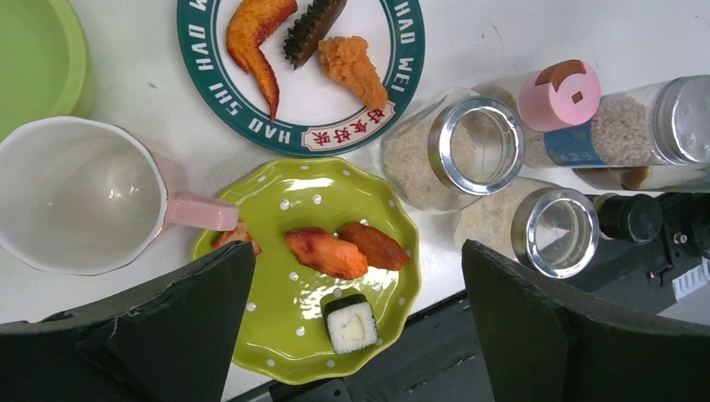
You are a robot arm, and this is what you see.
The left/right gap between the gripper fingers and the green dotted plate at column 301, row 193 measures 4.9 cm to the left.
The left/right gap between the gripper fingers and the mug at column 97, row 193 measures 19.4 cm to the left.
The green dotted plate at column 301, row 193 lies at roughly 31.5 cm from the camera.
